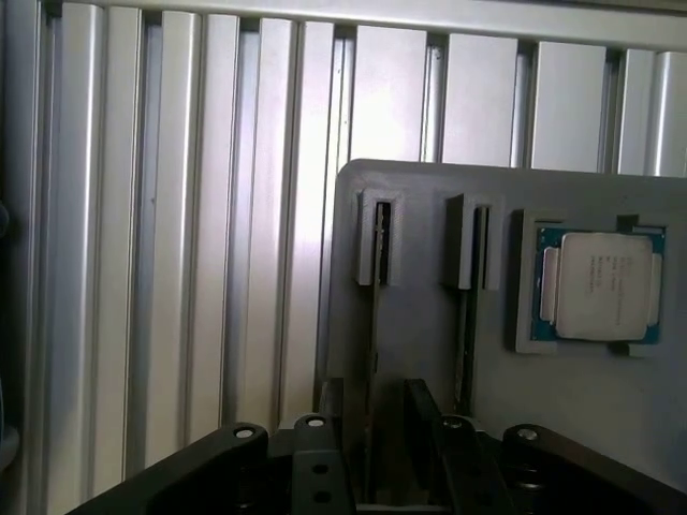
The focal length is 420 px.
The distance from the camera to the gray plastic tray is 181 mm.
